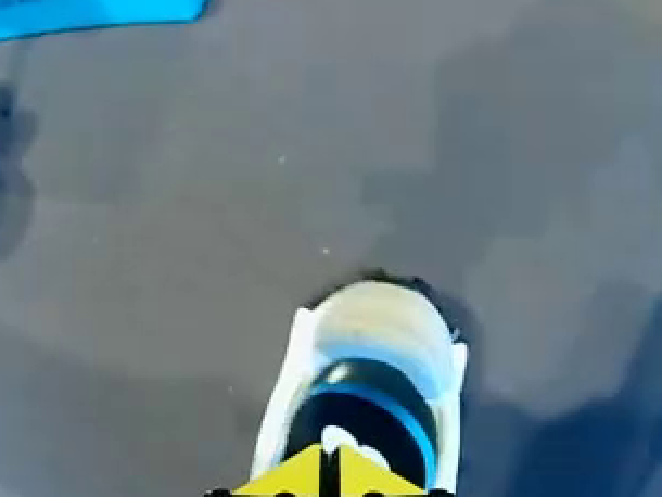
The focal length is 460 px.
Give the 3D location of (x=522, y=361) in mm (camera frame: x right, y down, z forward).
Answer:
(106, 62, 233)

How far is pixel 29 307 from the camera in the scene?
0.862 ft

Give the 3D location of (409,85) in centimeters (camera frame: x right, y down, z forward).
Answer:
(4.8, -10.2, 26.9)

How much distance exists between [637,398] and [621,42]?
25.1 cm

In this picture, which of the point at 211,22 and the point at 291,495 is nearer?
the point at 291,495

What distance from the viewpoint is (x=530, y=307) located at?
0.24 m

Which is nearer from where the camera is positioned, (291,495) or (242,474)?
(291,495)

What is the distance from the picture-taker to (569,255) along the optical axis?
24.2cm

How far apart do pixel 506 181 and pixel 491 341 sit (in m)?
0.09

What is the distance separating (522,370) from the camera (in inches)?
9.14

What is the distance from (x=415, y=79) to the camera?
270 millimetres

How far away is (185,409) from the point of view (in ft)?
0.80

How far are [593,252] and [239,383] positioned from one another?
8.67 inches

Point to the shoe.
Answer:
(372, 352)

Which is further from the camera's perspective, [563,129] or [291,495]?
[563,129]

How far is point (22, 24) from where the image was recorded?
294mm

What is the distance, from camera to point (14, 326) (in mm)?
261

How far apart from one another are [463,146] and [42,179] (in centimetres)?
28.7
